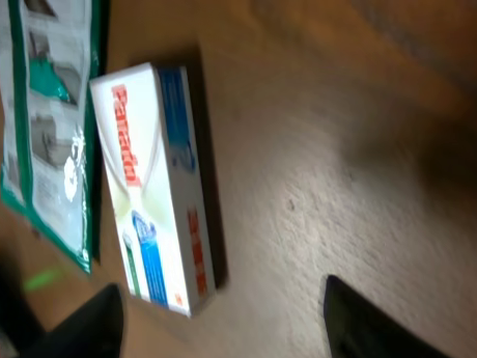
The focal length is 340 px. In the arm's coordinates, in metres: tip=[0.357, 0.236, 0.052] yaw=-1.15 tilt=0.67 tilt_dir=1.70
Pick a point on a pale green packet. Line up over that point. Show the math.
Pale green packet: at (47, 30)
Going straight down, the gripper lands at: (305, 238)
Gap right in the image ≈ -0.159 m
Gap up in the image ≈ 0.096 m
Image right, in the arm's axes = (cos(yaw), sin(yaw)) = (cos(-1.15), sin(-1.15)) = (0.408, -0.913)
Image up, in the arm's axes = (-sin(yaw), cos(yaw)) = (0.913, 0.408)
Move = gap right × image right + gap up × image up = -0.159 × (0.408, -0.913) + 0.096 × (0.913, 0.408) = (0.023, 0.184) m
New position = tip + move = (0.357, 0.236) + (0.023, 0.184) = (0.380, 0.420) m
Length of the move = √(0.023² + 0.184²) = 0.185 m
Lined up to begin with (within 0.02 m)? 0.185 ≥ 0.02, so no
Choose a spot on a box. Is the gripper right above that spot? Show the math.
Box: at (141, 93)
Going straight down, the gripper lands at: (305, 238)
Gap right in the image ≈ -0.070 m
Gap up in the image ≈ 0.059 m
Image right, in the arm's axes = (cos(yaw), sin(yaw)) = (cos(-1.15), sin(-1.15)) = (0.408, -0.913)
Image up, in the arm's axes = (-sin(yaw), cos(yaw)) = (0.913, 0.408)
Move = gap right × image right + gap up × image up = -0.070 × (0.408, -0.913) + 0.059 × (0.913, 0.408) = (0.025, 0.088) m
New position = tip + move = (0.357, 0.236) + (0.025, 0.088) = (0.382, 0.324) m
Length of the move = √(0.025² + 0.088²) = 0.091 m
Lined up (within 0.02 m)? 0.091 ≥ 0.02, so no
